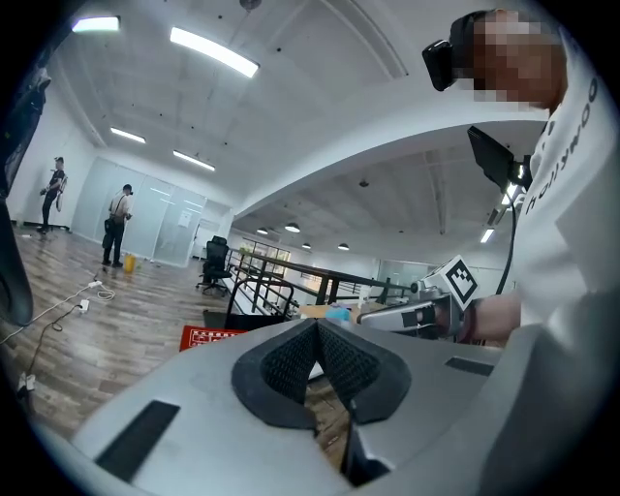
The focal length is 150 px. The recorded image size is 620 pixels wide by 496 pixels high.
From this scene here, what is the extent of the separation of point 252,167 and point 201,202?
206.2 cm

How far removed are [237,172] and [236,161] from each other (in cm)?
57.6

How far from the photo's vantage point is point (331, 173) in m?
1.711

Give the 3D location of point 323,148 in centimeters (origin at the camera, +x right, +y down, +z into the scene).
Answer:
(13.3, -141.0, 184.7)

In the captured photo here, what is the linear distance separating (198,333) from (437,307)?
0.914 metres

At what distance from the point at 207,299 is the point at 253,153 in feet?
12.573

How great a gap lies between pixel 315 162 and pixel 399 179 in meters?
2.400

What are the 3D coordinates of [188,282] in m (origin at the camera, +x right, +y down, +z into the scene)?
(-2.790, 0.766, 2.653)

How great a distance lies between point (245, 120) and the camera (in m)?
2.521

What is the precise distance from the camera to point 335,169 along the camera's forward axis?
1.606m

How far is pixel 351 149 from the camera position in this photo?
139.7 cm

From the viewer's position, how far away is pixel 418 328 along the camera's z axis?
15.3 cm

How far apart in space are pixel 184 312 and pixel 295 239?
17.323 feet

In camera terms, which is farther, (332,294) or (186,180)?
(186,180)

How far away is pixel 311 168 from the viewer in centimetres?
186.8

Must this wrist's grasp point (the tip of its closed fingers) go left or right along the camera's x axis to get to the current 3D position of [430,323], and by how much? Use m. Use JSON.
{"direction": "right", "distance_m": 0.145}

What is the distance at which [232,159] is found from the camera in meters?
3.881

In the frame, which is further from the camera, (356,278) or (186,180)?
(186,180)

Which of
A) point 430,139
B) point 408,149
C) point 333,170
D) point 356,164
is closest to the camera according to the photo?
point 430,139

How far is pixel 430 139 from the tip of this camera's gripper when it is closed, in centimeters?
153.9

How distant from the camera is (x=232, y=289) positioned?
2.996 metres

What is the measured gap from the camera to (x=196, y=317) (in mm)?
1507

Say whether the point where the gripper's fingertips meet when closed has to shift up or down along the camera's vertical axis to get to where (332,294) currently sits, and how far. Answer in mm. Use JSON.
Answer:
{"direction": "down", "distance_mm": 386}

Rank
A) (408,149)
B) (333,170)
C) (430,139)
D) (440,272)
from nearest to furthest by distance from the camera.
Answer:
(440,272) < (430,139) < (408,149) < (333,170)

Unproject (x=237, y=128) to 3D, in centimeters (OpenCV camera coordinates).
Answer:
(-183.4, -290.6, 273.9)

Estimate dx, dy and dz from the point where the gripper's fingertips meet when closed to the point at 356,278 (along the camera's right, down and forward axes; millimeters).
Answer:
(456, 280, 1447)

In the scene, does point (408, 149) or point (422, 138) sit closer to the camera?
point (422, 138)
